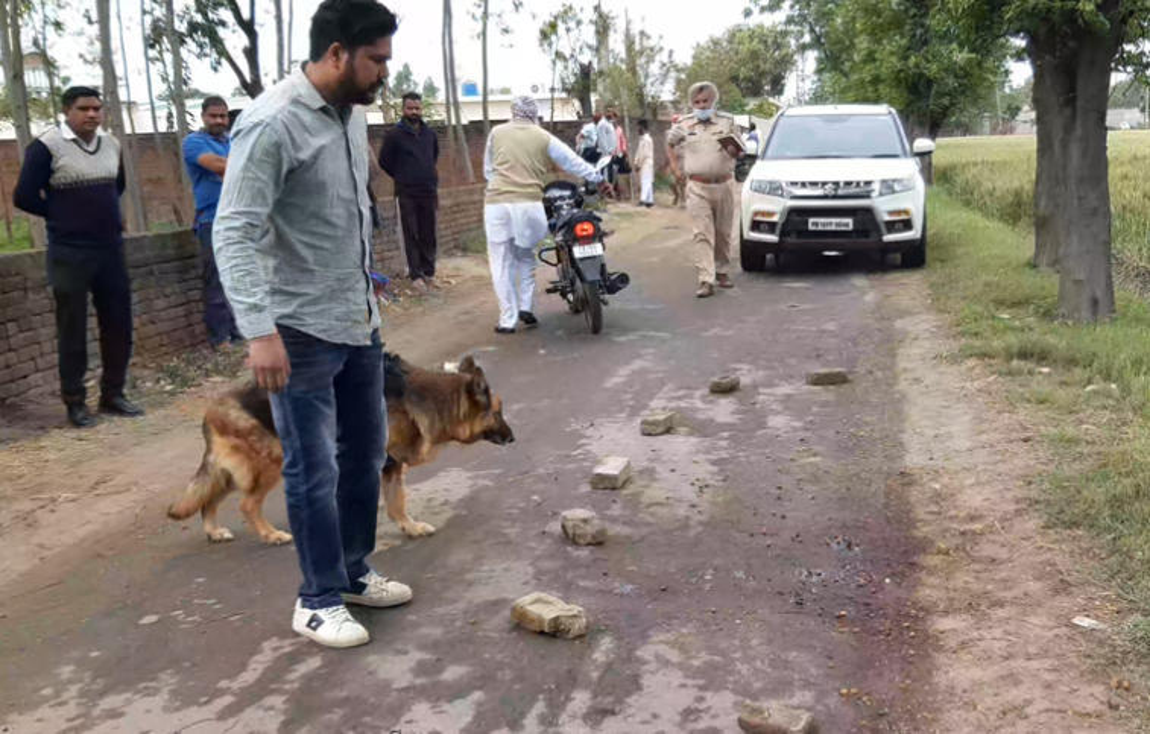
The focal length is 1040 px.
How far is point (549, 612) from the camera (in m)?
3.50
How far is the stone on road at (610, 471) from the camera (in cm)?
502.7
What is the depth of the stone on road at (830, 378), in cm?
694.1
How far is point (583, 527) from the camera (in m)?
4.33
